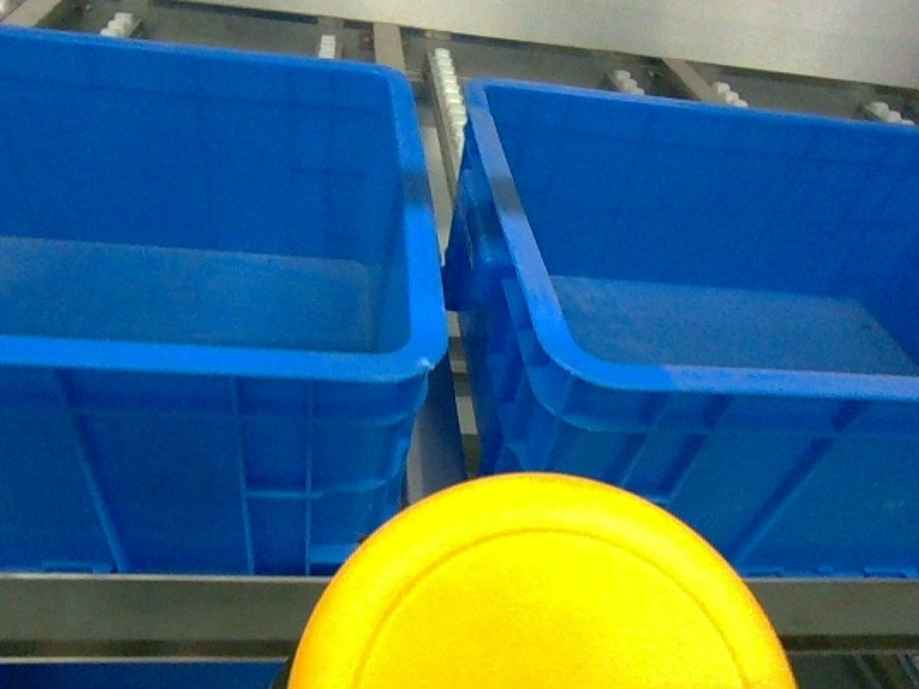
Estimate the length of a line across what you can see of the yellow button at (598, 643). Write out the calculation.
True size ≈ 5.6 cm
Endpoints: (299, 643), (780, 643)
Size in pixels = 780 − 299 = 481 px
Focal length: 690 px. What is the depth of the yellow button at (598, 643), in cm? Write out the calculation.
Depth = focal length × true size / size in pixels = 690 × 5.6 / 481 = 8.0 cm
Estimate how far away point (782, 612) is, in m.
0.409
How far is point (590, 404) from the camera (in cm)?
28.1
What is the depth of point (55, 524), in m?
0.314
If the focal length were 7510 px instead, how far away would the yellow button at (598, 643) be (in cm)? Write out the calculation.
Depth = focal length × true size / size in pixels = 7510 × 5.6 / 481 = 87.4 cm
